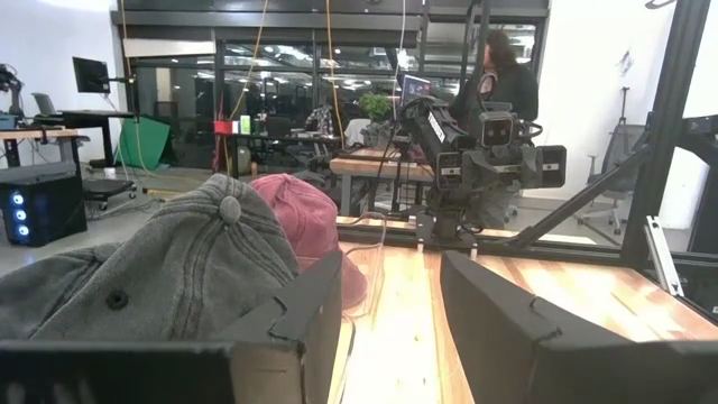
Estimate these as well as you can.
How far does pixel [261, 166] lie from the point of view of this shot?
A: 5.09 m
B: 2.90 m
Answer:
A
How far does pixel [632, 21] lie from the point of view of this shot?
A: 7.74 m
B: 4.03 m
Answer:
B
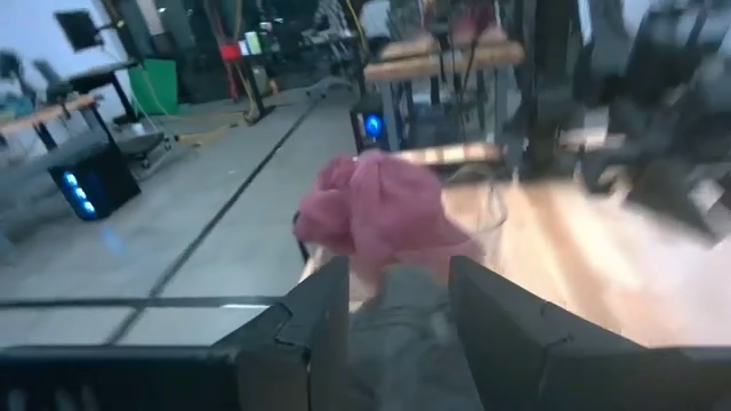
How far does pixel [597, 234] lie from the point of view of this shot?
A: 0.94 m
B: 0.53 m
C: 0.30 m
D: 1.65 m
Answer:
B
How far does pixel [138, 226] lie from the point of view of this shot?
A: 2.82 m
B: 4.98 m
Answer:
A
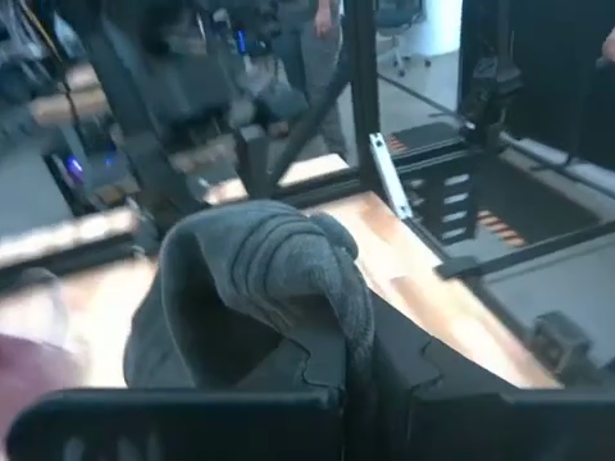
How far does pixel [488, 104] lie from the point of view of this shot?
A: 0.75 m
B: 1.64 m
Answer:
A
How far does pixel [369, 59] lie from the point of view of this shot?
A: 0.63 m
B: 1.00 m
Answer:
A
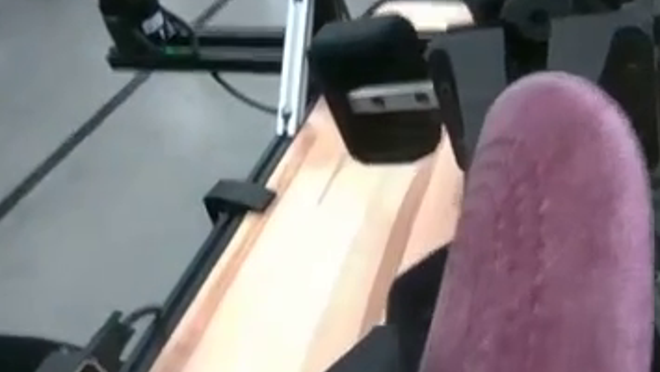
How far does pixel [363, 181] lie from the point of view of this shot?
A: 1.57 m
B: 0.90 m
C: 0.52 m
Answer:
C
How far does pixel [289, 270] lie from the point of view of this shot?
A: 0.21 m
B: 1.00 m
C: 0.45 m
D: 2.19 m
Answer:
C
